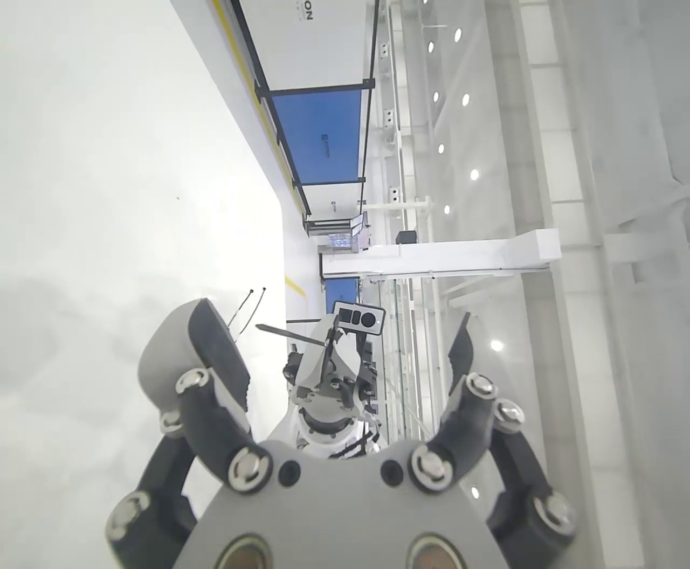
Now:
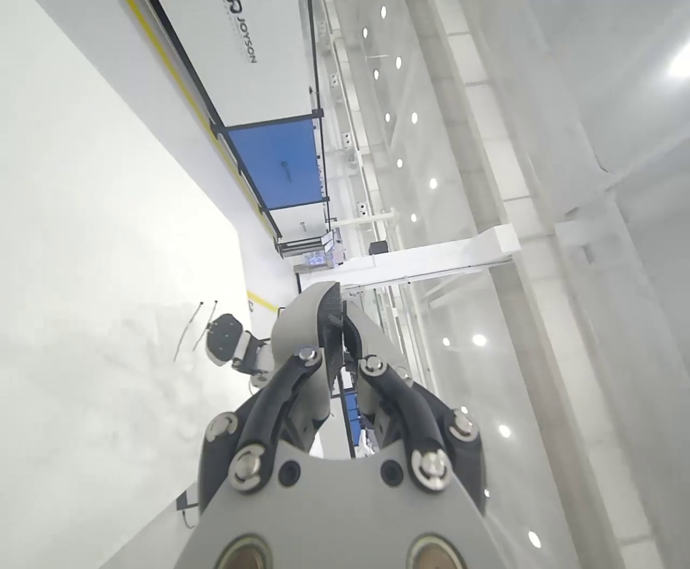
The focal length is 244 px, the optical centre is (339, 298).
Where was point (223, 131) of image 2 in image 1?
[267, 95]
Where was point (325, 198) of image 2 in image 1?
[361, 179]
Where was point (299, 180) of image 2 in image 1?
[337, 157]
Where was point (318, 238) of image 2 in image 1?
[347, 220]
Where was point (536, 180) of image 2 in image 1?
[593, 185]
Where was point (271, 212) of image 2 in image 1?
[304, 187]
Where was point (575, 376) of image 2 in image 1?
[595, 398]
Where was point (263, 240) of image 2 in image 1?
[293, 216]
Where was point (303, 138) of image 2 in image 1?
[349, 110]
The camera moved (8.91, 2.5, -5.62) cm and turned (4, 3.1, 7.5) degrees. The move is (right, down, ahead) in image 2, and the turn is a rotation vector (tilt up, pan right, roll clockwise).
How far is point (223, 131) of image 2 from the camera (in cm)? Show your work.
In image 1: (267, 95)
Lens distortion: small
With the camera's turn undone = (267, 95) rotated by (-4, -3.1, -7.5) degrees = (232, 130)
Shift in x = 232 - 223 = 9 px, too small to triangulate
Depth ~ 195.7 cm
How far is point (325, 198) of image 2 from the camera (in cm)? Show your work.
In image 1: (361, 179)
Lens distortion: small
With the camera's turn undone = (361, 179) rotated by (-4, -3.1, -7.5) degrees = (333, 199)
Shift in x = 333 - 325 = 8 px, too small to triangulate
Depth ~ 288.5 cm
